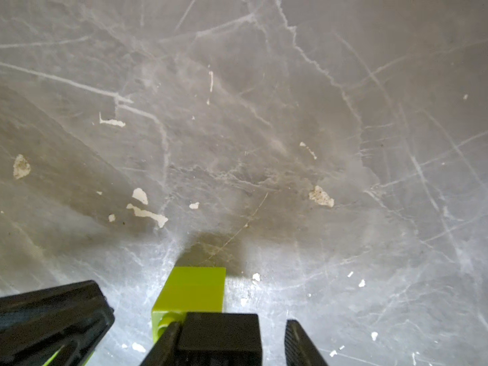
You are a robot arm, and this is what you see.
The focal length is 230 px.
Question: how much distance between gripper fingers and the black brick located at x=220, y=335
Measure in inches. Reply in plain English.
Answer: Around 0.8 inches to the black brick located at x=220, y=335.

